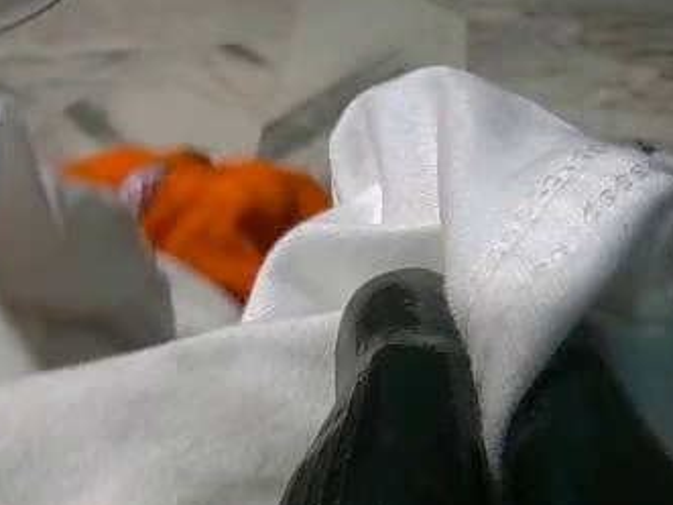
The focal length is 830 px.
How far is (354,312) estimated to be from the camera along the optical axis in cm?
8.9

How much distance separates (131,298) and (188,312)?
0.074 feet

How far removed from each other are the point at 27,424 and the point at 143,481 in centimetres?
2.0

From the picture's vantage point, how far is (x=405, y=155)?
0.404 ft

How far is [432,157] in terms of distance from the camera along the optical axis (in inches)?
4.66

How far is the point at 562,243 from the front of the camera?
67 mm

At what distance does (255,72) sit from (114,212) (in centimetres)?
109.4

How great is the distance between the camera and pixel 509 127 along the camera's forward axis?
0.10 meters

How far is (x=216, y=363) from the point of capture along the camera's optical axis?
0.362 feet

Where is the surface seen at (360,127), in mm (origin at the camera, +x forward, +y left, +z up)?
(135, -4, 20)

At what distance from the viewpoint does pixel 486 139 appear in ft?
0.32

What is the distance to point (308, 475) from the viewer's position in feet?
0.21

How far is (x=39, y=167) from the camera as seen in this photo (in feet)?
0.66

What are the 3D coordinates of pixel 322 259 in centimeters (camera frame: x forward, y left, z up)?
(12.1, 0.2, -0.1)

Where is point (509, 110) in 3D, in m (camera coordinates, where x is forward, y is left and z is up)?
(0.110, -0.023, 0.019)
